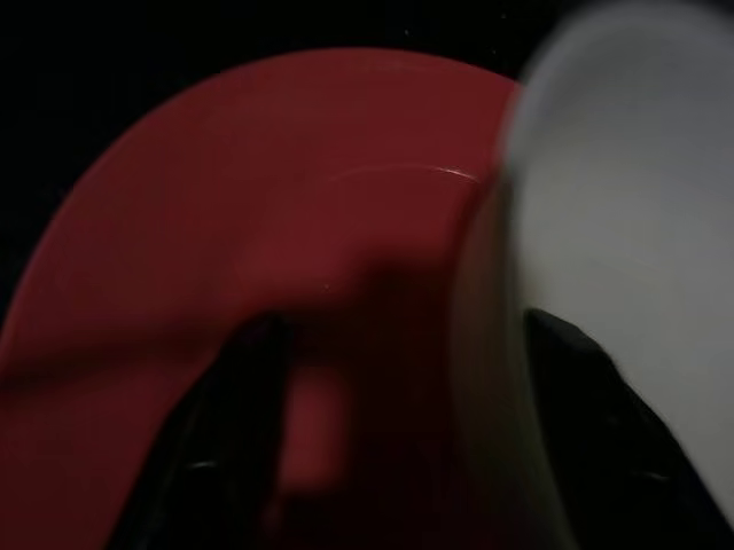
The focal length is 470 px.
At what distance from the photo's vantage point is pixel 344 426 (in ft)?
0.342

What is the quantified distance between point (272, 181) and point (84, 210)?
47mm

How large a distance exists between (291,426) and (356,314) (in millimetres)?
32

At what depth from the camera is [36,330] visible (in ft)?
0.286

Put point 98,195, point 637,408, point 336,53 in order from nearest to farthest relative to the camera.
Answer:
point 637,408, point 98,195, point 336,53

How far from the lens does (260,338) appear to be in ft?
0.295

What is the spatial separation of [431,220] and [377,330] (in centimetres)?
4.2

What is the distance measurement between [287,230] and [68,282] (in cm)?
5.2

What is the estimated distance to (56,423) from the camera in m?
0.084

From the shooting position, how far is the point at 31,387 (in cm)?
8.3

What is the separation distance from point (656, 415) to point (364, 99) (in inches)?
4.41

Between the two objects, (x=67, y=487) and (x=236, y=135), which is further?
(x=236, y=135)

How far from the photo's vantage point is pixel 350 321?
0.387 ft

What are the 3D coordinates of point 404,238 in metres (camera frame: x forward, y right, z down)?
(0.135, 0.009, -0.010)

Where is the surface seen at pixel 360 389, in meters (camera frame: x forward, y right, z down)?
(0.110, -0.003, 0.027)

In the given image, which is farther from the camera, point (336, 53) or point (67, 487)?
point (336, 53)

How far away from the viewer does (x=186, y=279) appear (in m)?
0.109

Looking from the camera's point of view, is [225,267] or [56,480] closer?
[56,480]

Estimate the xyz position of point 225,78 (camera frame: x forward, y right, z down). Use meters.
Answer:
(0.127, -0.040, -0.053)

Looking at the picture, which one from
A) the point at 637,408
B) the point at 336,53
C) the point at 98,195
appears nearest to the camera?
the point at 637,408

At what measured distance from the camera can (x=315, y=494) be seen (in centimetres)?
9.8

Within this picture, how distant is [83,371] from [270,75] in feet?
0.297

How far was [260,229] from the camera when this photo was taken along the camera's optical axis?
12.4 cm
